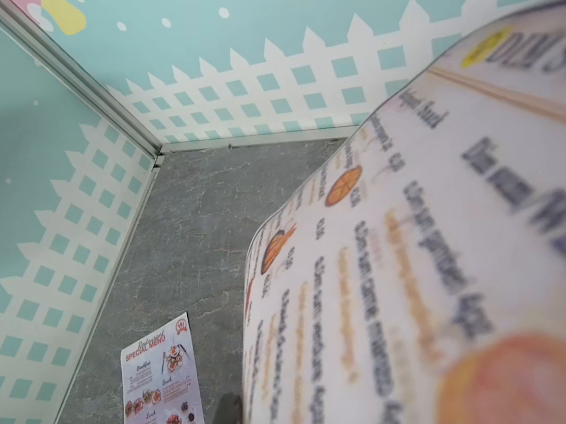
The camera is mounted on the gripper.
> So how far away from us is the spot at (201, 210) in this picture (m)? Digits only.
0.618
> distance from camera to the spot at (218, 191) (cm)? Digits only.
62.0
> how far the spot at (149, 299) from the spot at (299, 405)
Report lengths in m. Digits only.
0.572
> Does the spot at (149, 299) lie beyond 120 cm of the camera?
No.
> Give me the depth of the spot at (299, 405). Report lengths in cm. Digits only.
6.7
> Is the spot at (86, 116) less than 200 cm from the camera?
Yes.
